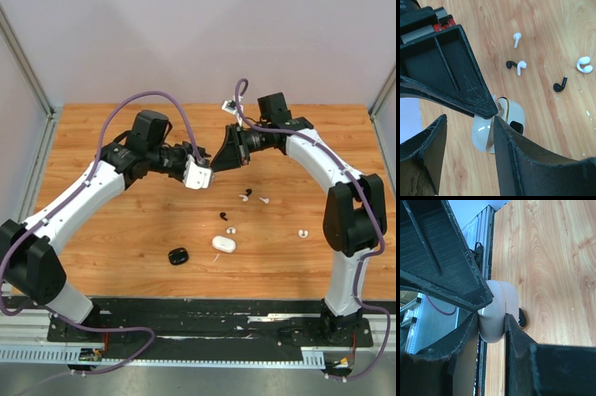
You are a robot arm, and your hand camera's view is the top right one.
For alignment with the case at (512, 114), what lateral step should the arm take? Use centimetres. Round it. 4 centimeters to the right
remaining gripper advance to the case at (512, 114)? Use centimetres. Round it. 1 centimeter
